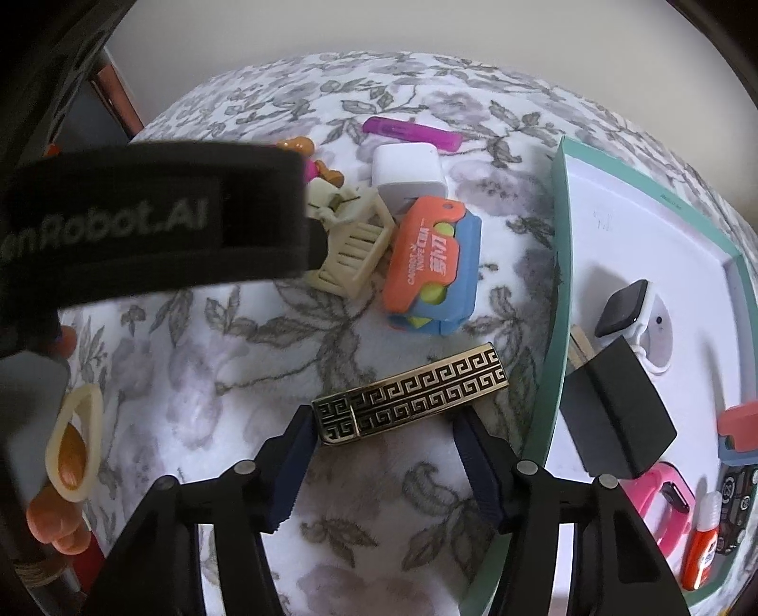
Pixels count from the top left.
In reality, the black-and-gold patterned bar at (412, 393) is 20 mm wide.
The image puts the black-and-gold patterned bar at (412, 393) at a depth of 115 mm.
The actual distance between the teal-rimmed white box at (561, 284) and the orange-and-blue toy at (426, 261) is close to 65 mm.
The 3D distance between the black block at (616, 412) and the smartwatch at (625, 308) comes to 56 mm.
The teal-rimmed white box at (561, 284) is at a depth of 117 mm.
